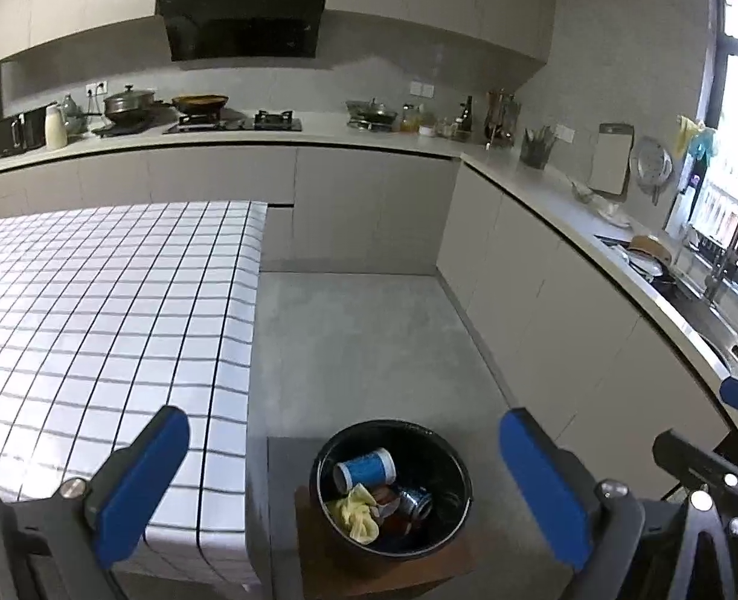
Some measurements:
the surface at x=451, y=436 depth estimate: 1.33 metres
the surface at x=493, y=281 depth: 1.60 metres
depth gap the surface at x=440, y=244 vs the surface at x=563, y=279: 0.99 metres
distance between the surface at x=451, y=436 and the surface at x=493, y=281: 0.70 metres
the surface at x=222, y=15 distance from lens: 1.42 metres
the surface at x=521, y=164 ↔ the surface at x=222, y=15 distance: 1.85 metres
